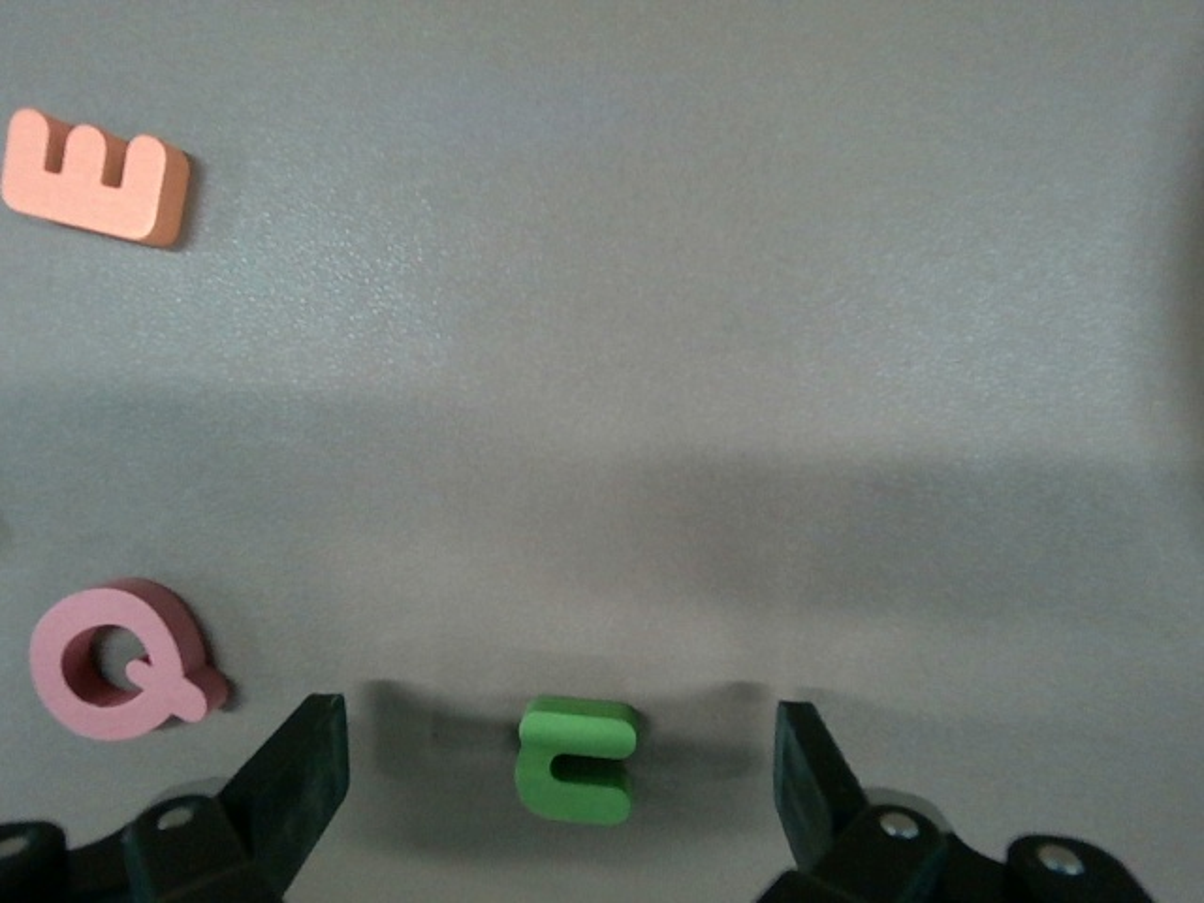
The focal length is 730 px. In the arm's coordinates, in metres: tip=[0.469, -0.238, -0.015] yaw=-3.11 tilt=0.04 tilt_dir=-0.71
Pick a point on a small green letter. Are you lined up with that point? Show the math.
Small green letter: pixel (578, 757)
Where the gripper would land: (562, 735)
Error right in the image ≈ 0.005 m
Error up in the image ≈ -0.001 m
Image right, in the arm's axes = (cos(yaw), sin(yaw)) = (cos(-3.11), sin(-3.11)) = (-1.000, -0.032)
Image up, in the arm's axes = (-sin(yaw), cos(yaw)) = (0.032, -1.000)
Move = error right × image right + error up × image up = 0.005 × (-1.000, -0.032) + (-0.001) × (0.032, -1.000) = (-0.005, 0.001) m
Goal = tip + move = (0.469, -0.238) + (-0.005, 0.001) = (0.464, -0.237) m
Distance to move = √((-0.005)² + 0.001²) = 0.005 m
Lined up (within 0.02 m)? 0.005 < 0.02, so yes
